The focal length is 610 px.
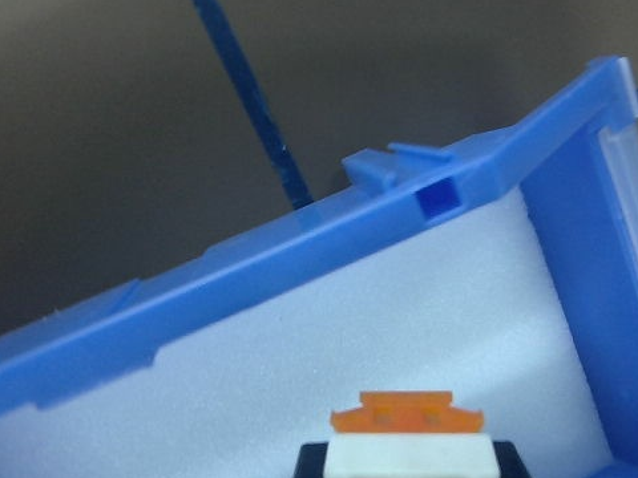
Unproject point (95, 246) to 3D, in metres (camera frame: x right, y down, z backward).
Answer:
(-0.101, 0.003, -0.286)

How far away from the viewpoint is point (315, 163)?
28.8 centimetres

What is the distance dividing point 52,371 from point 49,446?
125mm

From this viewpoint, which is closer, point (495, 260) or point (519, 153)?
point (519, 153)

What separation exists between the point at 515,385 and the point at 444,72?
15.7cm

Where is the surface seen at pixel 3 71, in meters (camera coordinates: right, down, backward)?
(-0.133, -0.071, -0.270)

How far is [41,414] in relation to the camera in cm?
28.0

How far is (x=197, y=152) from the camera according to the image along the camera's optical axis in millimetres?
283

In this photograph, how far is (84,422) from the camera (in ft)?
0.935

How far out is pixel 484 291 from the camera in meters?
0.292

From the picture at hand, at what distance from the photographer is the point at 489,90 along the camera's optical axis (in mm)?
287

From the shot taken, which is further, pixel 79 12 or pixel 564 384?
pixel 564 384

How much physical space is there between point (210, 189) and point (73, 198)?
0.195 ft

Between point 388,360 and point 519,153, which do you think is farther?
point 388,360

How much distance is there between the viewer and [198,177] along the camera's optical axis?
28.5 centimetres

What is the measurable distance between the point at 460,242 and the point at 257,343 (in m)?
0.106

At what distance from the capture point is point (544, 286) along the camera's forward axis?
11.55 inches
